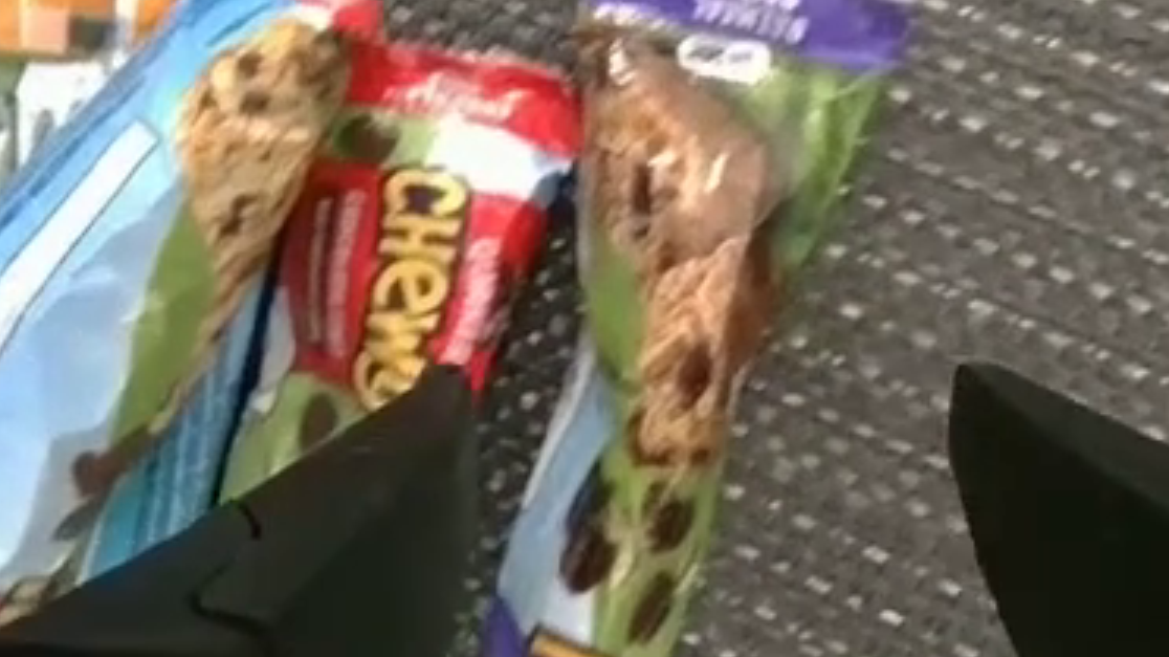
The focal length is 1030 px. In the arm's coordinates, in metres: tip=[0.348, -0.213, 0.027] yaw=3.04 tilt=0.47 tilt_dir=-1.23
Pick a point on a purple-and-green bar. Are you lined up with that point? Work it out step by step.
Purple-and-green bar: pixel (664, 359)
Spot straight below the gripper: (751, 410)
Offset right in the image ≈ -0.009 m
Offset up in the image ≈ 0.006 m
Image right, in the arm's axes = (cos(yaw), sin(yaw)) = (cos(3.04), sin(3.04)) = (-0.995, 0.101)
Image up, in the arm's axes = (-sin(yaw), cos(yaw)) = (-0.101, -0.995)
Move = offset right · image right + offset up · image up = -0.009 · (-0.995, 0.101) + 0.006 · (-0.101, -0.995) = (0.008, -0.007) m
New position = tip + move = (0.348, -0.213) + (0.008, -0.007) = (0.356, -0.220) m
Distance to move = √(0.008² + (-0.007)²) = 0.011 m
Lined up (within 0.02 m)? 0.011 < 0.02, so yes
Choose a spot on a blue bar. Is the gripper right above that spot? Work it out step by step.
Blue bar: pixel (54, 350)
Spot straight below the gripper: (751, 410)
Offset right in the image ≈ -0.076 m
Offset up in the image ≈ 0.006 m
Image right, in the arm's axes = (cos(yaw), sin(yaw)) = (cos(3.04), sin(3.04)) = (-0.995, 0.101)
Image up, in the arm's axes = (-sin(yaw), cos(yaw)) = (-0.101, -0.995)
Move = offset right · image right + offset up · image up = -0.076 · (-0.995, 0.101) + 0.006 · (-0.101, -0.995) = (0.075, -0.014) m
New position = tip + move = (0.348, -0.213) + (0.075, -0.014) = (0.423, -0.227) m
Distance to move = √(0.075² + (-0.014)²) = 0.076 m
Lined up (within 0.02 m)? 0.076 ≥ 0.02, so no
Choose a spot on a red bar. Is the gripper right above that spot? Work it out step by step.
Red bar: pixel (400, 268)
Spot straight below the gripper: (751, 410)
Offset right in the image ≈ -0.044 m
Offset up in the image ≈ 0.017 m
Image right, in the arm's axes = (cos(yaw), sin(yaw)) = (cos(3.04), sin(3.04)) = (-0.995, 0.101)
Image up, in the arm's axes = (-sin(yaw), cos(yaw)) = (-0.101, -0.995)
Move = offset right · image right + offset up · image up = -0.044 · (-0.995, 0.101) + 0.017 · (-0.101, -0.995) = (0.042, -0.021) m
New position = tip + move = (0.348, -0.213) + (0.042, -0.021) = (0.390, -0.234) m
Distance to move = √(0.042² + (-0.021)²) = 0.047 m
Lined up (within 0.02 m)? 0.047 ≥ 0.02, so no
